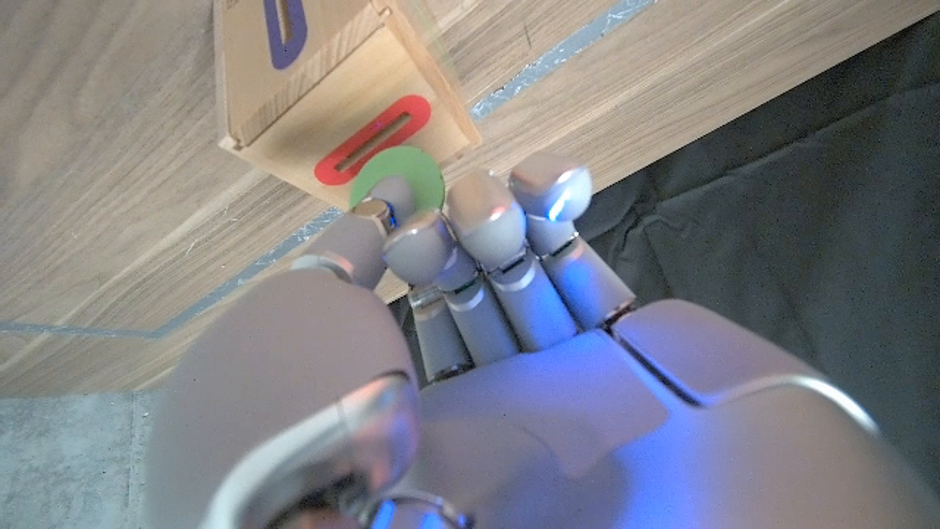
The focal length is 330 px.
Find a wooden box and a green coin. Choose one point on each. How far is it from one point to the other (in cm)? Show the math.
Wooden box: at (345, 88), depth ≈ 12.7 cm
Green coin: at (422, 166), depth ≈ 12.7 cm
Gap across the image ≈ 4.1 cm
Depth gap = 12.7 - 12.7 = 0.0 cm
Straight-line distance = √(gap across the image² + depth gap²) = √(4.1² + 0.0²) = 4.1 cm
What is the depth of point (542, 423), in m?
0.063
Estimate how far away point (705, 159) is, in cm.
45.2
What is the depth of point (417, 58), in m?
0.127
